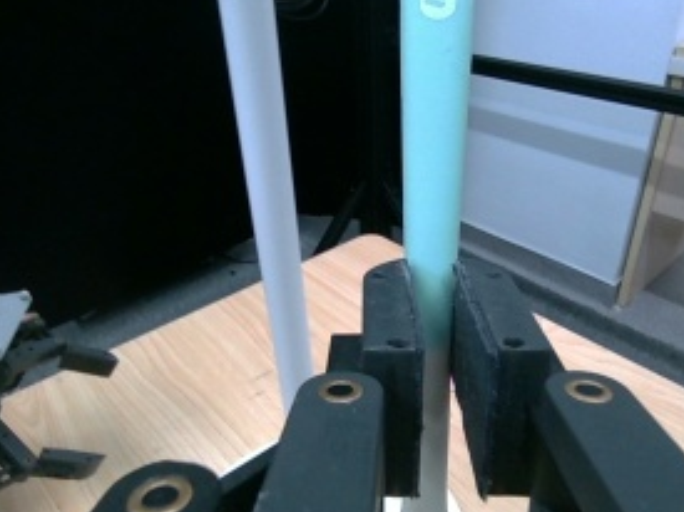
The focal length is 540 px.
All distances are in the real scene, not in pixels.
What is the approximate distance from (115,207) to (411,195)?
1.585 metres

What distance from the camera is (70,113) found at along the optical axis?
1.375m

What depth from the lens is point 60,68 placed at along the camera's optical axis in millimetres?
1322

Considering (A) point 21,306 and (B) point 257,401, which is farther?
(B) point 257,401

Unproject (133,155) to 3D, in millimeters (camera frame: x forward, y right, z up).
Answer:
(1516, -562, 272)

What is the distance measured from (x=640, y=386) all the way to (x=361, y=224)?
4.407 ft

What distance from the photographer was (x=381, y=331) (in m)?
0.080

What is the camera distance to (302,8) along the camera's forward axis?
65.40 inches

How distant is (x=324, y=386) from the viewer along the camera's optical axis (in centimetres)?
7.0

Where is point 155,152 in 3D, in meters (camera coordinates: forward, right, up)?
(1.556, -0.516, 0.286)

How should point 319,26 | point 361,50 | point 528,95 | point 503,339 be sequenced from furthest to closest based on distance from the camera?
1. point 319,26
2. point 528,95
3. point 361,50
4. point 503,339

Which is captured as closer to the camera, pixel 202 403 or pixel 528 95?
pixel 202 403

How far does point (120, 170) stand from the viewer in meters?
1.512

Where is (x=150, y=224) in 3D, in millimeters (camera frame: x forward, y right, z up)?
(1635, -558, 90)

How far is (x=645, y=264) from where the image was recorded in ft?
5.083

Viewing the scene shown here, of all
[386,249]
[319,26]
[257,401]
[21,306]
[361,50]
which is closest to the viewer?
[21,306]

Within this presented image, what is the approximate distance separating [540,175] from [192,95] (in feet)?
3.419

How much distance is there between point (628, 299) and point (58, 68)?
163.9cm

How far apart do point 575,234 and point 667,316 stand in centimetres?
35.2

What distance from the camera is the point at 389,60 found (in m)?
1.441

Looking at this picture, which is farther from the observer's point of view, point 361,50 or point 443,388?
point 361,50

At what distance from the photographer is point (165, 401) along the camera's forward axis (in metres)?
0.532

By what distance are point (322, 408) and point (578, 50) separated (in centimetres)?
156.1
